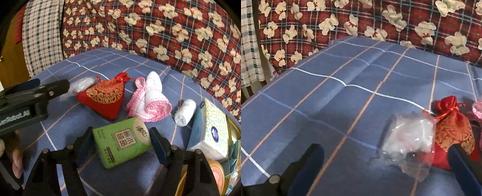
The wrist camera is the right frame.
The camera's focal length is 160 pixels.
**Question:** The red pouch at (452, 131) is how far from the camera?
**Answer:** About 6.0 inches

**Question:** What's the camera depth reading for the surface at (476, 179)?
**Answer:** About 2.4 inches

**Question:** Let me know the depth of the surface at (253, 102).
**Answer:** About 8.7 inches

